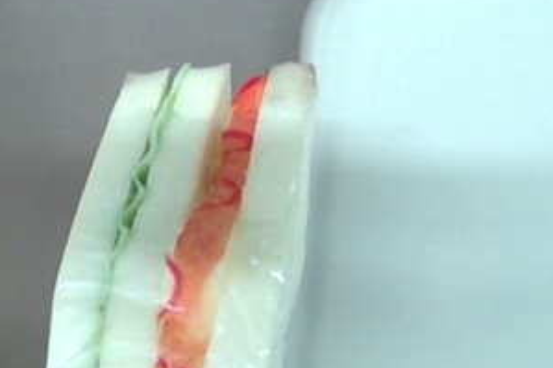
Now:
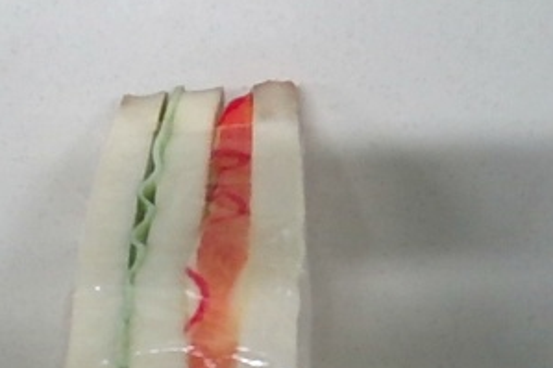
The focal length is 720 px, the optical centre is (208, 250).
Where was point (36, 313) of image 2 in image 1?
[392, 242]
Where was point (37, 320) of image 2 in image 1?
[392, 246]
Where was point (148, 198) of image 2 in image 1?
moved
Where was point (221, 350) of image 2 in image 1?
moved
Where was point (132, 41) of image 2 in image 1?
[492, 82]
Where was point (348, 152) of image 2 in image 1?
out of view
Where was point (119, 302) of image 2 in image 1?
moved
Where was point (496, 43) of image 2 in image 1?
out of view
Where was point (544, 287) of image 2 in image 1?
out of view
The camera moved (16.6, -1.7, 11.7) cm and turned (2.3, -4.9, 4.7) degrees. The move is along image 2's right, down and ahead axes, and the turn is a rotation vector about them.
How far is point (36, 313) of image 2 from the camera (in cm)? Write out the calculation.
Match in image 1: (392, 242)
Lens distortion: small
Without the rotation = (392, 242) rotated by (-2.3, 4.9, -4.7) degrees = (459, 253)
Shift in x = 459 - 36 = 423 px
Pixels from centre = 459 - 208 = 251 px
Depth = (focal length · move right - pixels from centre · move ahead) / shift = (720 · 16.6 - 251 · 11.7) / 423 = (11952 - 2936.7) / 423 = 9015.3 / 423 = 21.3 cm
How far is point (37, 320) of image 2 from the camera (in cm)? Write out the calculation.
Match in image 1: (392, 246)
Lens distortion: small
Without the rotation = (392, 246) rotated by (-2.3, 4.9, -4.7) degrees = (459, 257)
Shift in x = 459 - 37 = 422 px
Pixels from centre = 459 - 208 = 251 px
Depth = (focal length · move right - pixels from centre · move ahead) / shift = (720 · 16.6 - 251 · 11.7) / 422 = (11952 - 2936.7) / 422 = 9015.3 / 422 = 21.4 cm
